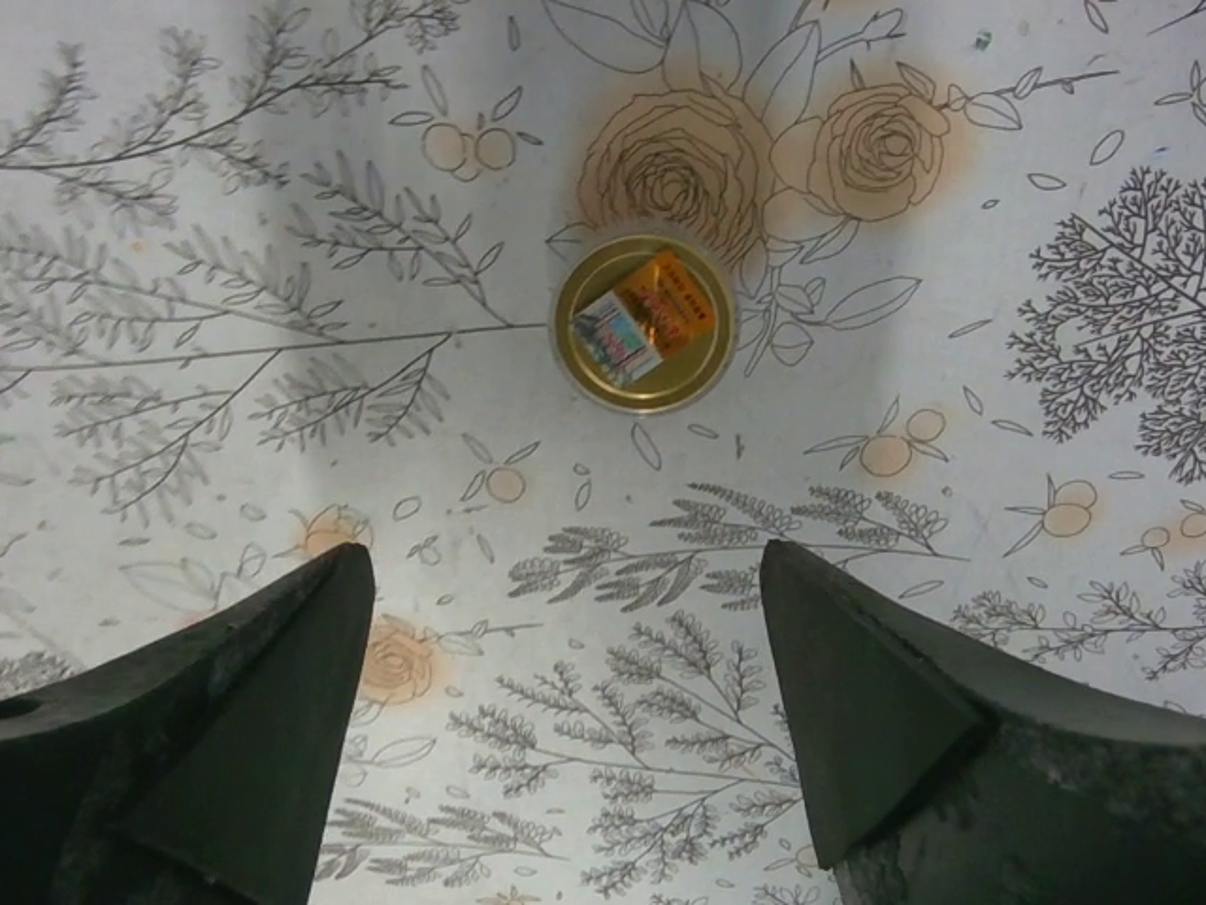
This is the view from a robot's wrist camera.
teleop here, will the gold jar lid at x=669, y=387 fit between the pads at 24mm open?
=> no
Can you tell how far the gold jar lid at x=669, y=387 is from the camera? Reply in plain English.
=> Seen from the camera, the gold jar lid at x=669, y=387 lies at a depth of 171mm.
